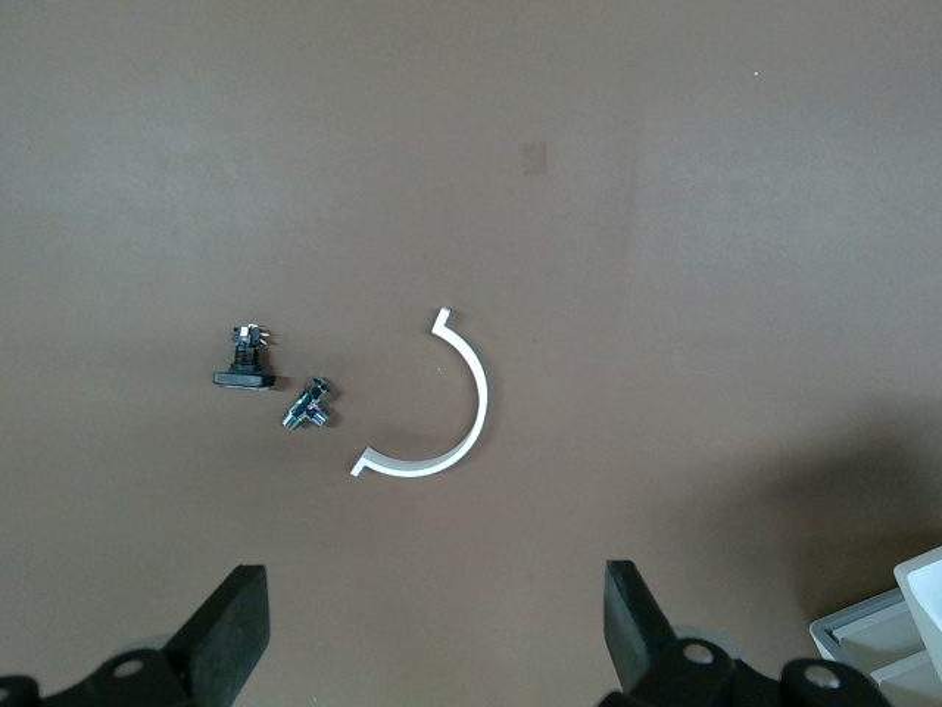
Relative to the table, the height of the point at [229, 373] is 0.9 inches.
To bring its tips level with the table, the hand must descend 16.4 inches.
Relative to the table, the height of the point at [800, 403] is 0.0 inches.
